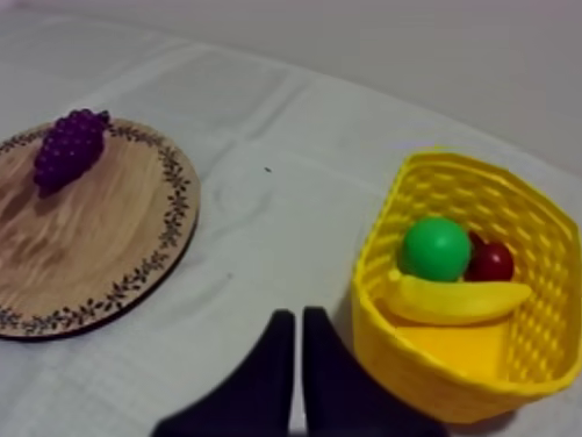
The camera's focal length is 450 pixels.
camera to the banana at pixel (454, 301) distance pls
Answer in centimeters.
37.2 cm
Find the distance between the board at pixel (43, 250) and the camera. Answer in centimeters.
39.1 cm
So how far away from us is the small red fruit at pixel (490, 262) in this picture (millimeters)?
401 mm
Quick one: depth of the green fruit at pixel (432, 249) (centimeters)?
39.0 cm
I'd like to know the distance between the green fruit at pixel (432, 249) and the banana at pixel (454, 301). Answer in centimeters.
5.1 cm
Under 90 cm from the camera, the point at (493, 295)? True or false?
true
